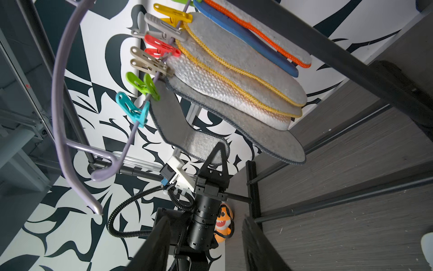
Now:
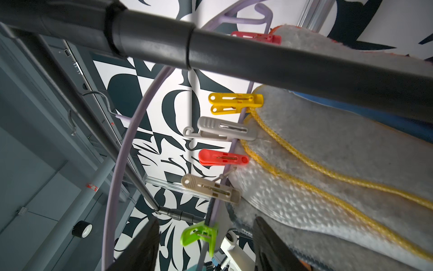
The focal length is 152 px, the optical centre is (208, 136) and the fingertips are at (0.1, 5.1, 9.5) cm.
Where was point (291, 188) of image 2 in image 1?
[205, 75]
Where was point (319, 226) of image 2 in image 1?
[219, 94]
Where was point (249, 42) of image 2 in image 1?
out of view
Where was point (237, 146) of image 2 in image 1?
[173, 44]
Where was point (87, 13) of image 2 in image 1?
out of view
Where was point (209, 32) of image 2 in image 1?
out of view
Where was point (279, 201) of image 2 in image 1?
[197, 79]
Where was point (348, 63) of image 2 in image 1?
out of view
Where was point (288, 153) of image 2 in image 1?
[204, 52]
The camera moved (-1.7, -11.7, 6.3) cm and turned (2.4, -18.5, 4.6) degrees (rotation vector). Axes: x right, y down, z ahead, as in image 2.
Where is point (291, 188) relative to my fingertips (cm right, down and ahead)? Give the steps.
In image 1: (205, 75)
Lens distortion: small, but non-square pixels can throw off triangulation
Depth by eye ≈ 13.4 cm
Right of the camera ≈ 7.3 cm
Down from the camera ≈ 4.2 cm
Offset = (right, down, depth) - fingertips = (7.3, 4.2, 13.4) - (0.1, 5.1, 9.5) = (7.2, -0.9, 3.9) cm
Would closing now pinch that exact spot? no
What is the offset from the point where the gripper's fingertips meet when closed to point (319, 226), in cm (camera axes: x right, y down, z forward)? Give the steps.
In image 1: (219, 94)
Lens distortion: small
Corrected for the turn = (219, 94) rotated by (-2.4, 18.5, -4.6) degrees = (267, 95)
Disparity in y = 95 - 226 = -131 px
Pixels from centre = 95 - 136 = -41 px
Depth = (focal length × move down - pixels from centre × move ahead) / disparity = (152 × (-11.7) - (-41) × 6.3) / (-131) = (-1778.4 - (-258.3)) / (-131) = -1520.1 / (-131) = 11.6 cm
Right of the camera ≈ 8.5 cm
Down from the camera ≈ 6.4 cm
Offset = (right, down, depth) - fingertips = (8.5, 6.4, 11.6) - (0.1, 5.1, 9.5) = (8.4, 1.3, 2.1) cm
Would closing now pinch that exact spot? no
